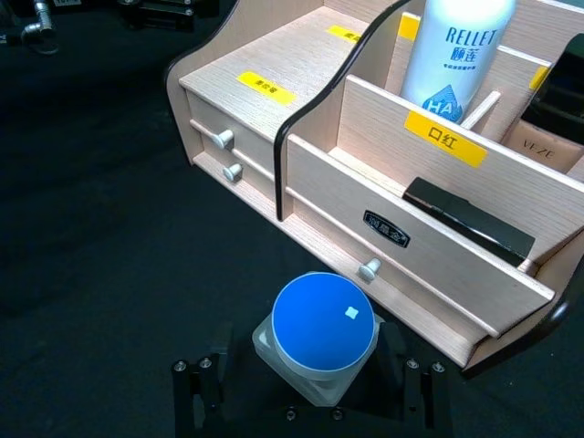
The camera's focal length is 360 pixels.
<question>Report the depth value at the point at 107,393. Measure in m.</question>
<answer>The depth is 0.216m.</answer>
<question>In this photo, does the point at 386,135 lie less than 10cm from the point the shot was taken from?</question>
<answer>no</answer>
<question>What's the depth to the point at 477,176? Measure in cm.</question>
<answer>Maybe 20.7cm.</answer>
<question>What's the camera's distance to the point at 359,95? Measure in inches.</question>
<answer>About 9.2in.</answer>
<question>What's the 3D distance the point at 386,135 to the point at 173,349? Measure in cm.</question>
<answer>That's roughly 19.7cm.</answer>
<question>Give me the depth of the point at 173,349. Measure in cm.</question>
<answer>23.2cm.</answer>
